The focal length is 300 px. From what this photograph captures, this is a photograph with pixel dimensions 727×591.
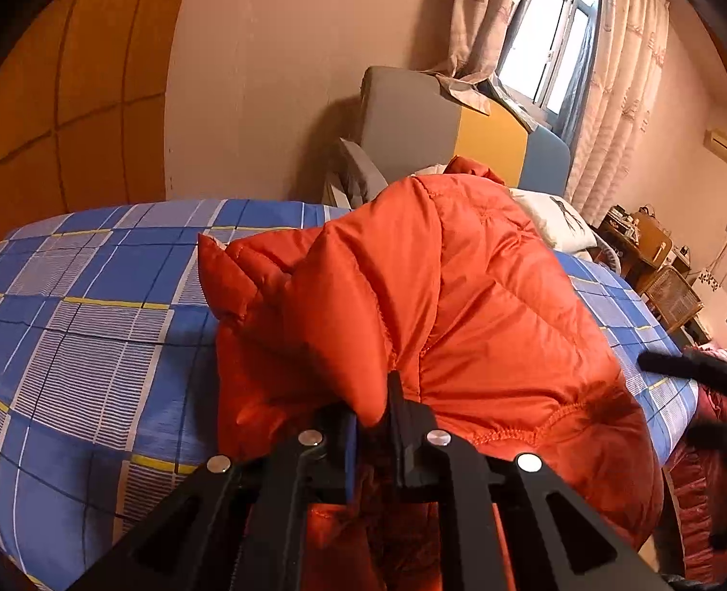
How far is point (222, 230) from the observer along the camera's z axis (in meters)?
0.37

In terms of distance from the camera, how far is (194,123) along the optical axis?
1.08 m

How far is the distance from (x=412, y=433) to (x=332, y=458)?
0.89 inches

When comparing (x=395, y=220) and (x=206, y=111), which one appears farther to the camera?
(x=206, y=111)

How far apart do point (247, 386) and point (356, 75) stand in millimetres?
1422

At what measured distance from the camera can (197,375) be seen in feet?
0.68

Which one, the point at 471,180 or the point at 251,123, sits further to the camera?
the point at 251,123

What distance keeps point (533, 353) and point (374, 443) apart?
0.303 feet

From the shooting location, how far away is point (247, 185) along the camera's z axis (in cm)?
135.7

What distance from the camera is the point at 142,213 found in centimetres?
36.7

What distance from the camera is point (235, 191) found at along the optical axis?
1.36m

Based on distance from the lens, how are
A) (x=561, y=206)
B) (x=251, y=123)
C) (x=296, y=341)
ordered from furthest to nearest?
(x=251, y=123) > (x=561, y=206) > (x=296, y=341)

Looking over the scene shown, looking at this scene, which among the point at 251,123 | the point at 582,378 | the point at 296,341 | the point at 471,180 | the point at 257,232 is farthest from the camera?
the point at 251,123

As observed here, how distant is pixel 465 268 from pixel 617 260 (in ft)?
4.82

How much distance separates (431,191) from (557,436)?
0.14 metres

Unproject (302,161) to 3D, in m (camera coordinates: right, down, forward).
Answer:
(-0.298, -0.657, 1.328)

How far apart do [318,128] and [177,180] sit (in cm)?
77.7

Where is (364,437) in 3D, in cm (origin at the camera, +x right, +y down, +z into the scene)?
(0.0, 4.3, 8.2)

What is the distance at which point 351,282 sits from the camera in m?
0.11

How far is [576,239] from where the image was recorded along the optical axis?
37.14 inches

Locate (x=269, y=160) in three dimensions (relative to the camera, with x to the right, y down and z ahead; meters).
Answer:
(-0.461, -0.664, 1.291)

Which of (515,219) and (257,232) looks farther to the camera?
(257,232)

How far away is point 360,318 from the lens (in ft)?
0.32
